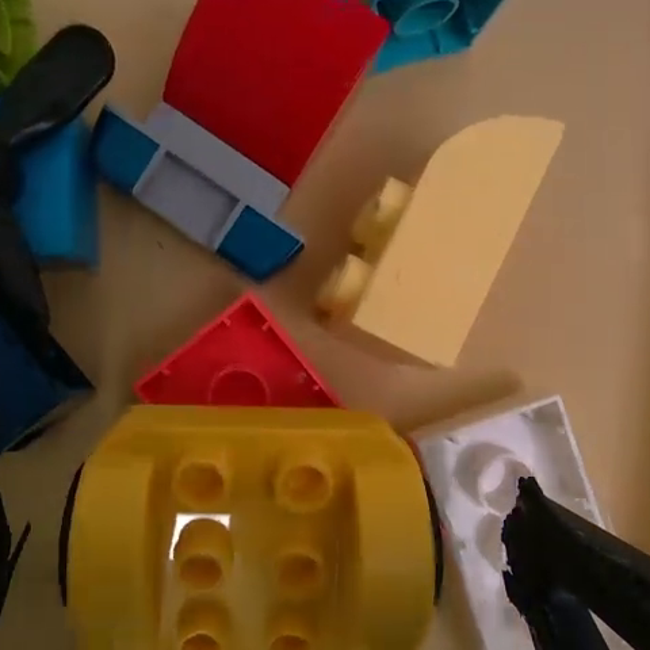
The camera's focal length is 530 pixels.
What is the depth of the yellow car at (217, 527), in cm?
8.2
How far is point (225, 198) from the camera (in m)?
0.11
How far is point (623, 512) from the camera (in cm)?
12.5
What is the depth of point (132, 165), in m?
0.11
